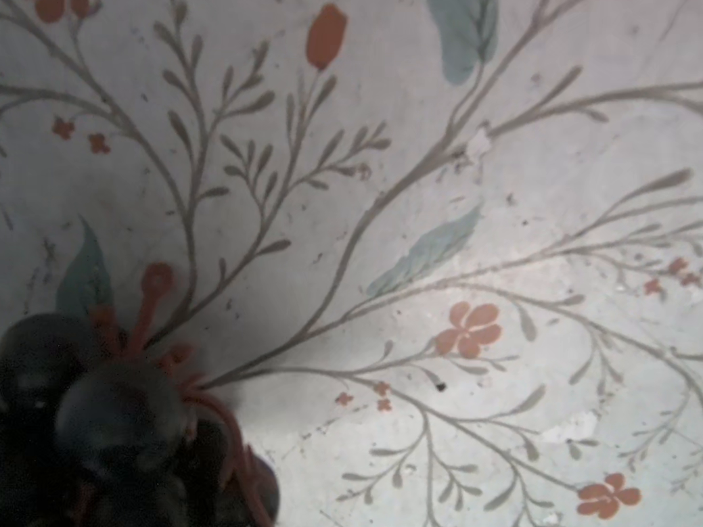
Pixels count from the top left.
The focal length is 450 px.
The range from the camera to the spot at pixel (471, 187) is 4 inches.
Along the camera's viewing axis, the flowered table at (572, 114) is 4 inches out.
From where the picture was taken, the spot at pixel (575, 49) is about 4 inches away.
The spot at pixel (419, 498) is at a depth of 5 inches.
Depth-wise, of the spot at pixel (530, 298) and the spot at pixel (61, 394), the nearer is the spot at pixel (61, 394).
